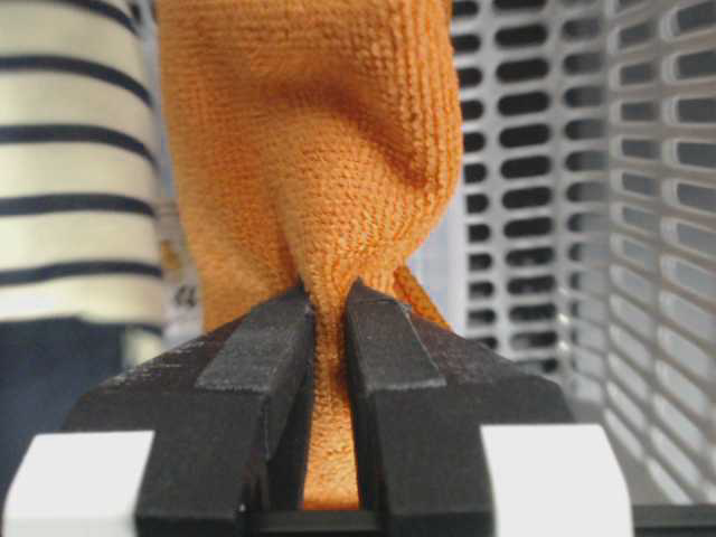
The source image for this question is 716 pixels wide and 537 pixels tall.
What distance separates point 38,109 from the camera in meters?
0.21

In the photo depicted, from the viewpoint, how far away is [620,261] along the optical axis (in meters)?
0.32

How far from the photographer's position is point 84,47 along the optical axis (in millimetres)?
211

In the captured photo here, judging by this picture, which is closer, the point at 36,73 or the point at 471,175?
the point at 36,73

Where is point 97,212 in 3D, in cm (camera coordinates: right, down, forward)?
(-7.6, -1.6, 21.8)

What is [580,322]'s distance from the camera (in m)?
0.36

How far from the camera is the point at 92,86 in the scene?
0.702ft

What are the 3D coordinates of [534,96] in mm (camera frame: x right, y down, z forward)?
(87, -77, 329)

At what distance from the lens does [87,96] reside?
8.40 inches

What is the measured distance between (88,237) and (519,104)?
207mm

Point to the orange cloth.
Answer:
(313, 144)

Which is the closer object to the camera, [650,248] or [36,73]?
[36,73]

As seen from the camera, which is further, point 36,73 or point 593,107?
point 593,107

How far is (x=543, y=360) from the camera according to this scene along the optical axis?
37.1 cm

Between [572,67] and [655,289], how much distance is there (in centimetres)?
10.8

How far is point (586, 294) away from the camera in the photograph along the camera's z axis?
349 mm

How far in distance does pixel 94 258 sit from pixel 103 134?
3.8 centimetres
